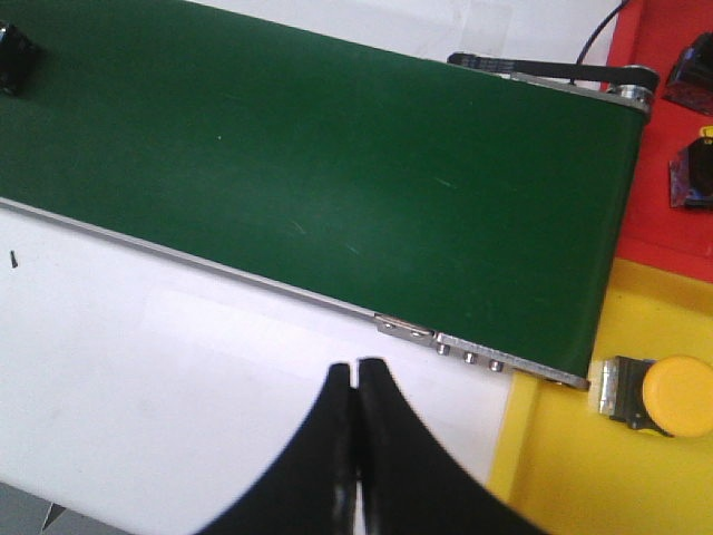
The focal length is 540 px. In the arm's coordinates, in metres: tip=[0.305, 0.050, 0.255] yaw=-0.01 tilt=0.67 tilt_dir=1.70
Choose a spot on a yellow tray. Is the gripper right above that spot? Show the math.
Yellow tray: at (573, 468)
Where the gripper would land: (401, 417)
Gap right in the image ~ 0.095 m
Gap up in the image ~ -0.031 m
Image right, in the arm's axes = (cos(yaw), sin(yaw)) = (cos(-0.01), sin(-0.01)) = (1.000, -0.010)
Image up, in the arm's axes = (-sin(yaw), cos(yaw)) = (0.010, 1.000)
Move = gap right * image right + gap up * image up = 0.095 * (1.000, -0.010) + (-0.031) * (0.010, 1.000) = (0.095, -0.032) m
New position = tip + move = (0.305, 0.050) + (0.095, -0.032) = (0.400, 0.018) m
Length of the move = sqrt(0.095**2 + (-0.032)**2) = 0.100 m
Lined up (within 0.02 m)? 0.100 >= 0.02, so no
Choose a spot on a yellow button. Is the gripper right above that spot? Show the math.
Yellow button: at (680, 381)
Where the gripper would land: (401, 417)
Gap right in the image ~ 0.131 m
Gap up in the image ~ 0.011 m
Image right, in the arm's axes = (cos(yaw), sin(yaw)) = (cos(-0.01), sin(-0.01)) = (1.000, -0.010)
Image up, in the arm's axes = (-sin(yaw), cos(yaw)) = (0.010, 1.000)
Move = gap right * image right + gap up * image up = 0.131 * (1.000, -0.010) + 0.011 * (0.010, 1.000) = (0.131, 0.010) m
New position = tip + move = (0.305, 0.050) + (0.131, 0.010) = (0.436, 0.060) m
Length of the move = sqrt(0.131**2 + 0.010**2) = 0.131 m
Lined up (within 0.02 m)? 0.131 >= 0.02, so no
